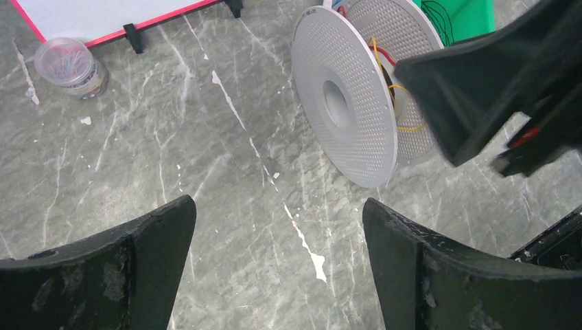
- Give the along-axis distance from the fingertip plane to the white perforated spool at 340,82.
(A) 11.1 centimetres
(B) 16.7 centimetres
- (B) 16.7 centimetres
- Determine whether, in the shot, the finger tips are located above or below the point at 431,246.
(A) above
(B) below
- (A) above
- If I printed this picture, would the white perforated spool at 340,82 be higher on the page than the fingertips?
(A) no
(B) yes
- (B) yes
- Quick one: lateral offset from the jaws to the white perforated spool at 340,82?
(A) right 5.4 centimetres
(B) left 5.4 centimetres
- (A) right 5.4 centimetres
